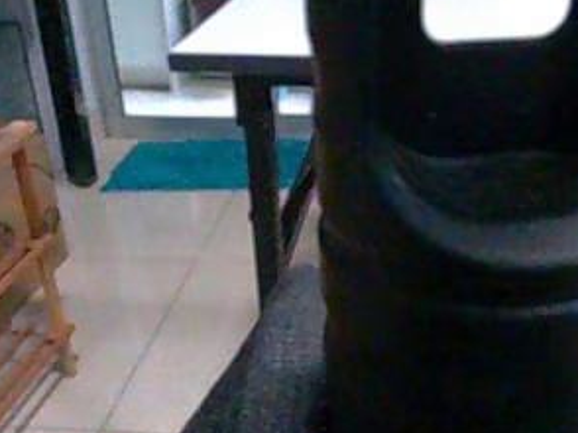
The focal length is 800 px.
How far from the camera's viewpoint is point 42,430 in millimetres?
1267

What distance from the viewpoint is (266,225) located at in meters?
0.775

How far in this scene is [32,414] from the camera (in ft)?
4.267

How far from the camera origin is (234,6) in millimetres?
811

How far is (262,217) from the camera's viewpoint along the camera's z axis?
2.531ft

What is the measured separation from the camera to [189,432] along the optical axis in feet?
0.221

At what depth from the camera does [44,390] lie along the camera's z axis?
1351mm

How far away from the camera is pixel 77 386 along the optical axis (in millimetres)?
1348
